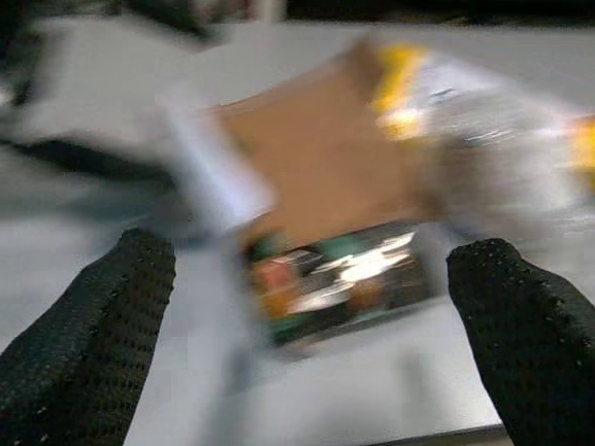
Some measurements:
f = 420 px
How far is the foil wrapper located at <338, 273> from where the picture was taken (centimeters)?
18.0 cm
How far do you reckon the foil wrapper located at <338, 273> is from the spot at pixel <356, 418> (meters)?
0.057 m
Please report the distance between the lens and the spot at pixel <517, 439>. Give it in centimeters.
7.5 cm
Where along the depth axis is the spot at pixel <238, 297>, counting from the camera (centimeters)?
20.0 cm
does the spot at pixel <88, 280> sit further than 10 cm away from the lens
no
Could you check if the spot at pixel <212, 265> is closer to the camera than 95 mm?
no
